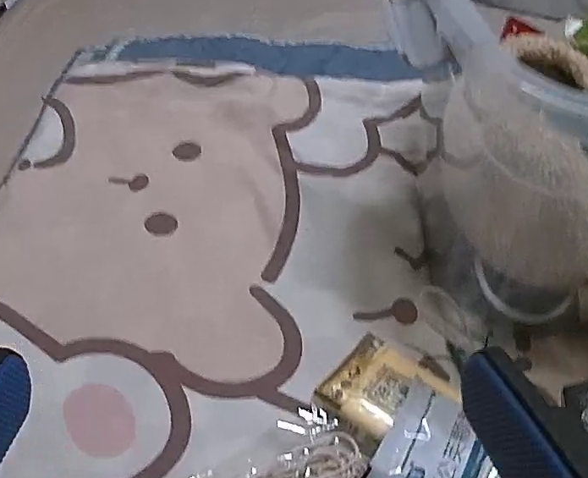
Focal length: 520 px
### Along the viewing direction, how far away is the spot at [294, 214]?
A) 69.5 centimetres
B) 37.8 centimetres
B

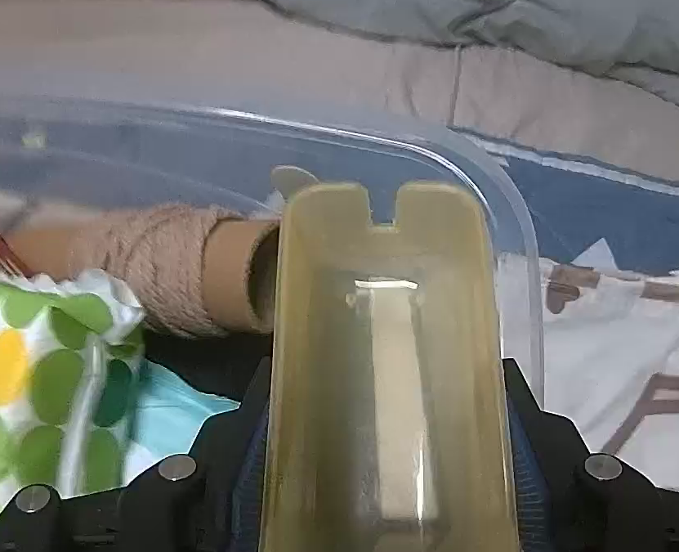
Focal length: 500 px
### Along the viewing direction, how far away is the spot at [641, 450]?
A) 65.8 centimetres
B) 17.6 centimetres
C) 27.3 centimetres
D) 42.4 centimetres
C

